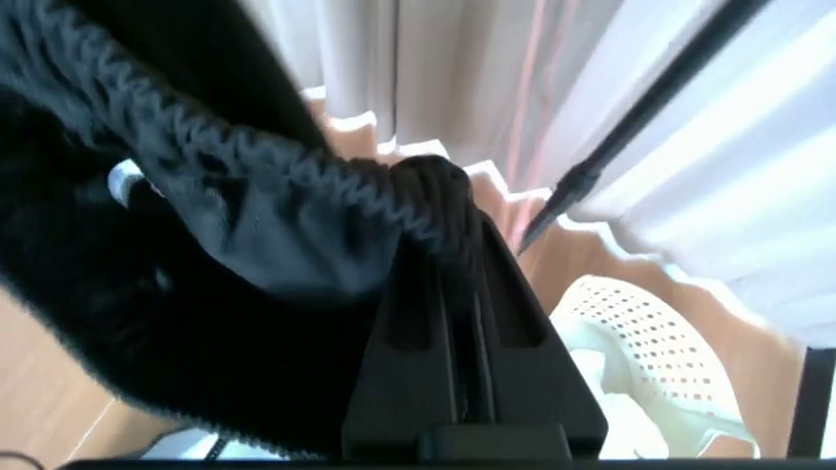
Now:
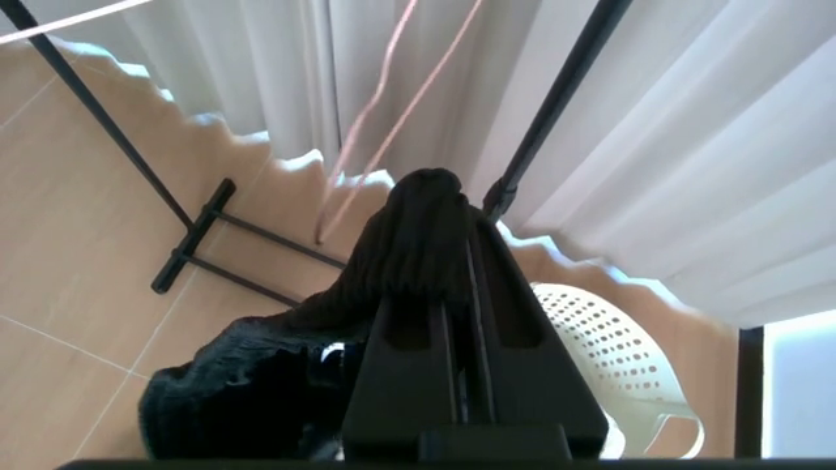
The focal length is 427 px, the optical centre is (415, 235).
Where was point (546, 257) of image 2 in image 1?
[599, 247]
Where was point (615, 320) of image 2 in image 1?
[671, 324]
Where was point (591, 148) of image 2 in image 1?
[673, 134]
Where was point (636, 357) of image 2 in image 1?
[689, 365]
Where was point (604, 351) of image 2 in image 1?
[652, 354]
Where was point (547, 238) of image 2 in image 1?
[605, 225]
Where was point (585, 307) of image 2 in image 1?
[639, 306]
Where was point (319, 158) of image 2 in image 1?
[372, 121]
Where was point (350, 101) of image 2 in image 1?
[413, 60]
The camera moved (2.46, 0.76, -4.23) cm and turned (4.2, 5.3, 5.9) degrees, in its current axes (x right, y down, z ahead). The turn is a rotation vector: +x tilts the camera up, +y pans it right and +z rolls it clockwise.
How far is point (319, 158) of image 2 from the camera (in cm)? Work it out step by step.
Same point in image 1: (372, 121)
Lens distortion: small
With the camera's turn undone = (372, 121) rotated by (-4.2, -5.3, -5.9) degrees = (323, 159)
Parallax in x = 323 - 319 = 4 px, too small to triangulate
Depth ≈ 148.5 cm
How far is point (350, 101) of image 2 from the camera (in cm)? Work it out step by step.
Same point in image 1: (413, 60)
Lens distortion: small
With the camera's turn undone = (413, 60) rotated by (-4.2, -5.3, -5.9) degrees = (358, 98)
Parallax in x = 358 - 350 = 8 px, too small to triangulate
Depth ≈ 108.3 cm
